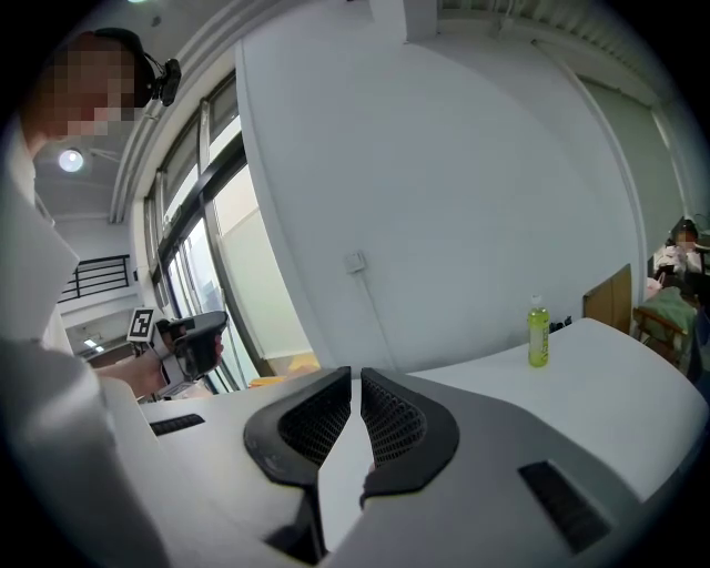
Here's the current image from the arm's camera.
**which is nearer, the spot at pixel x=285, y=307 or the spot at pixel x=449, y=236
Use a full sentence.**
Weighing the spot at pixel x=285, y=307 against the spot at pixel x=449, y=236 for camera distance, the nearer is the spot at pixel x=449, y=236.

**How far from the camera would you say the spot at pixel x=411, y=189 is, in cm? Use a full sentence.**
From the viewpoint of this photo, the spot at pixel x=411, y=189 is 60.1 centimeters away.

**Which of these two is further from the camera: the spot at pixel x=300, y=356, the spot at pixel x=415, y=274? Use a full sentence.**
Between the spot at pixel x=300, y=356 and the spot at pixel x=415, y=274, the object deeper in the scene is the spot at pixel x=300, y=356.

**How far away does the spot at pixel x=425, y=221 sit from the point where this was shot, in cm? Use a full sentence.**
Looking through the camera, the spot at pixel x=425, y=221 is about 61.0 centimeters away.

